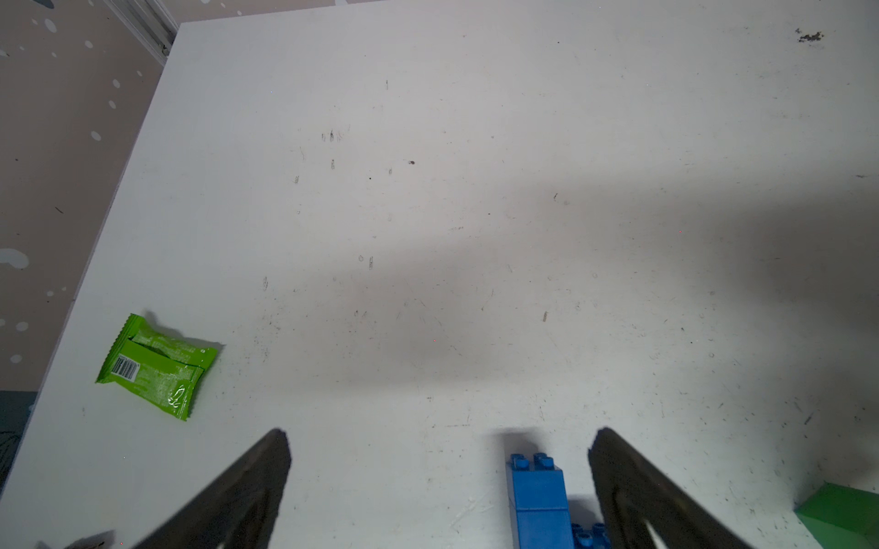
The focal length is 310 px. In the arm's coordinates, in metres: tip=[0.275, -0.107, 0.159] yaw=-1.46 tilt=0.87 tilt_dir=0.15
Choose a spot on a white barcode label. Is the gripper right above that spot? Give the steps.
White barcode label: pixel (126, 368)
Where the gripper would land: (446, 423)
Error right in the image ≈ -0.256 m
Error up in the image ≈ 0.038 m
Image right, in the arm's axes = (cos(yaw), sin(yaw)) = (cos(-1.46), sin(-1.46)) = (0.111, -0.994)
Image up, in the arm's axes = (-sin(yaw), cos(yaw)) = (0.994, 0.111)
Move = error right × image right + error up × image up = -0.256 × (0.111, -0.994) + 0.038 × (0.994, 0.111) = (0.009, 0.259) m
New position = tip + move = (0.275, -0.107) + (0.009, 0.259) = (0.284, 0.152) m
Length of the move = √(0.009² + 0.259²) = 0.259 m
Lined up (within 0.02 m)? 0.259 ≥ 0.02, so no
